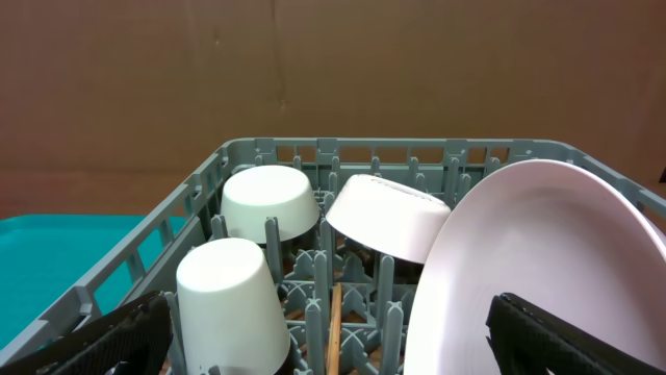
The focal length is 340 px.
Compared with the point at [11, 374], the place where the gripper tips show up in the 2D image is higher.
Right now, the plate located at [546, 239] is 14.0 cm from the gripper tips.
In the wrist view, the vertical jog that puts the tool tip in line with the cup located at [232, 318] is 9.1 cm down.
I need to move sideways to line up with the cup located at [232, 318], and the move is 6.1 cm to the left.
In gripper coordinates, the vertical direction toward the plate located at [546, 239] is down.
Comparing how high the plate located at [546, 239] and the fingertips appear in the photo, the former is higher.
